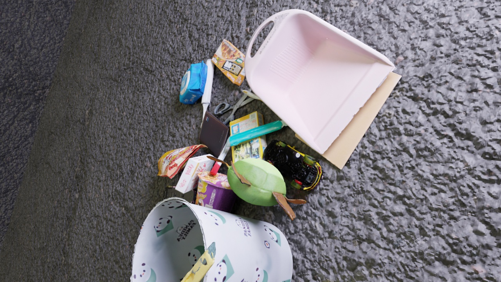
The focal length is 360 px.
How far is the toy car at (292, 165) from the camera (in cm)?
77.3
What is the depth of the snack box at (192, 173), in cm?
91.8
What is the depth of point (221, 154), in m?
0.900
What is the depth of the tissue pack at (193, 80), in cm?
107.8
